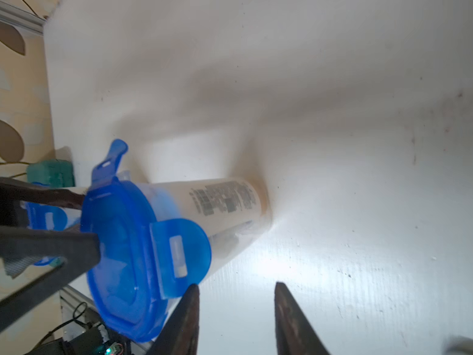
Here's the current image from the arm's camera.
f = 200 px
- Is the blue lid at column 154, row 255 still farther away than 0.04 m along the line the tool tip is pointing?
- nope
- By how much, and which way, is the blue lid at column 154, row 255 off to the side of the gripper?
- 4.2 cm to the left
